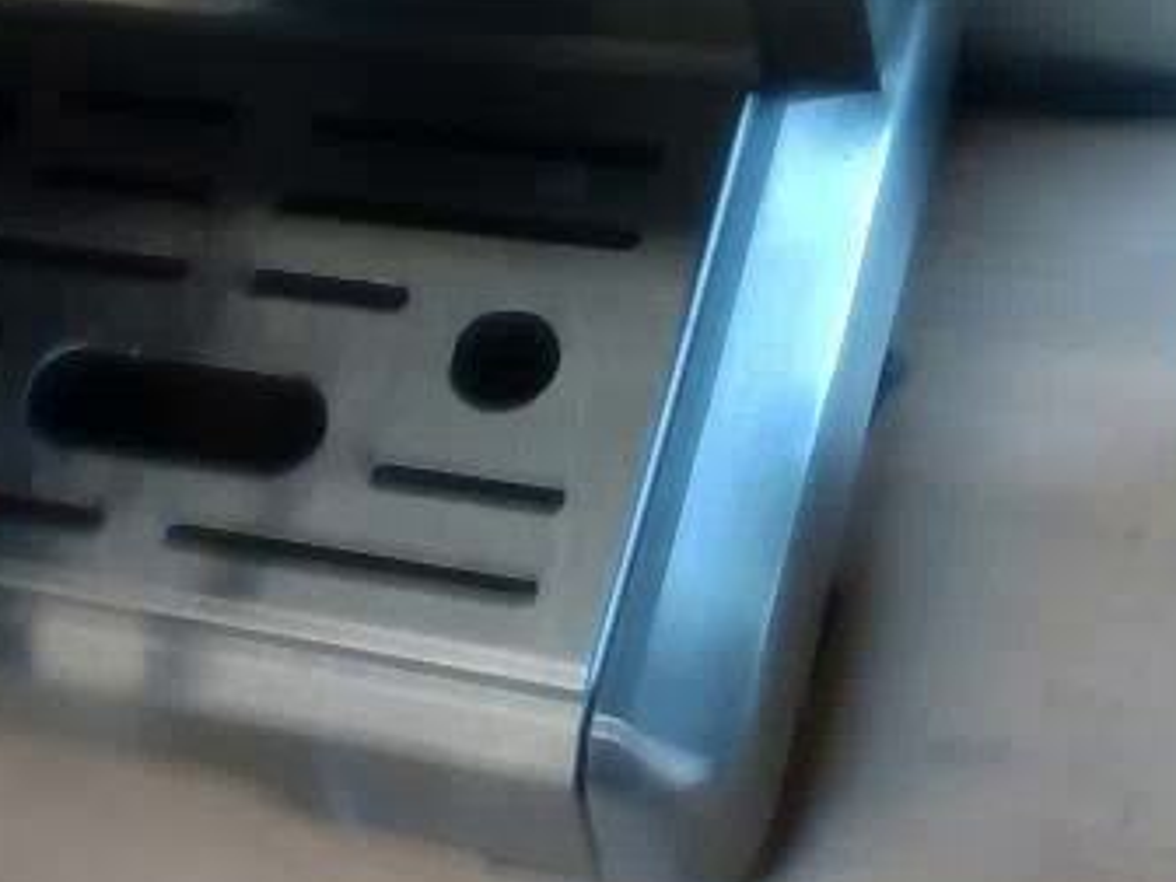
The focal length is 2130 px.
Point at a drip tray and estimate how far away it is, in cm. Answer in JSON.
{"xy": [243, 393], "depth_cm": 37.3}
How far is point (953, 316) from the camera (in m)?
0.40
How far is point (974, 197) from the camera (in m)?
0.41
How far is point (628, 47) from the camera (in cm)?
36.8
